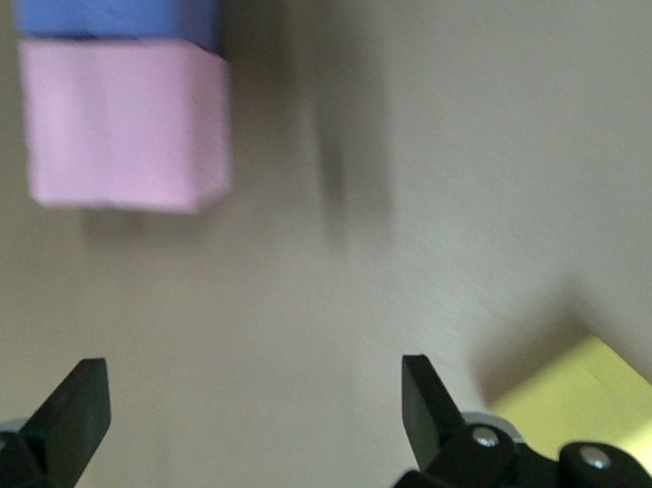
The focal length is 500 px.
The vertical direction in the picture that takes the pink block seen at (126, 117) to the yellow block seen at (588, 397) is down.
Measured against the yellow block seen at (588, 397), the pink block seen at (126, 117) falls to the left in the image.
